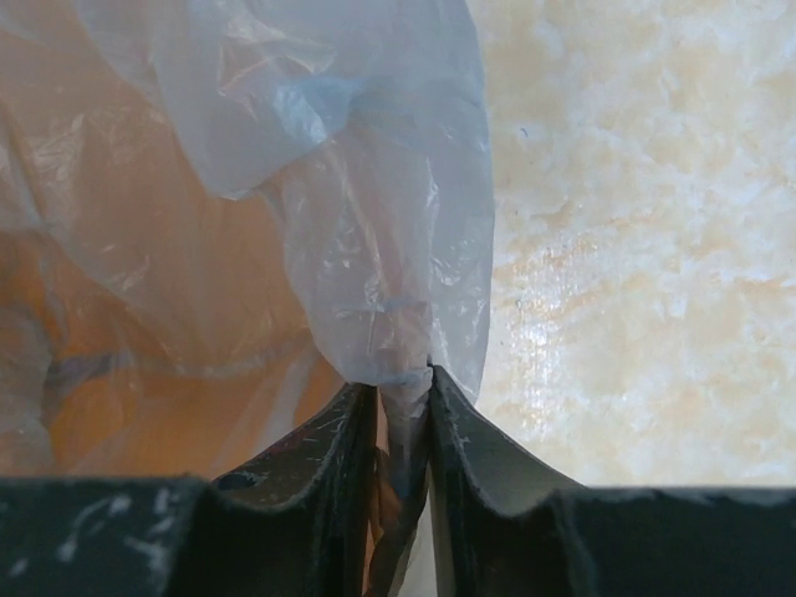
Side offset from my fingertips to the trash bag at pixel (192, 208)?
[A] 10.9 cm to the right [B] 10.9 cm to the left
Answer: [B] 10.9 cm to the left
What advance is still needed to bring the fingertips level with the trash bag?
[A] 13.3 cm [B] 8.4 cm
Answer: [A] 13.3 cm
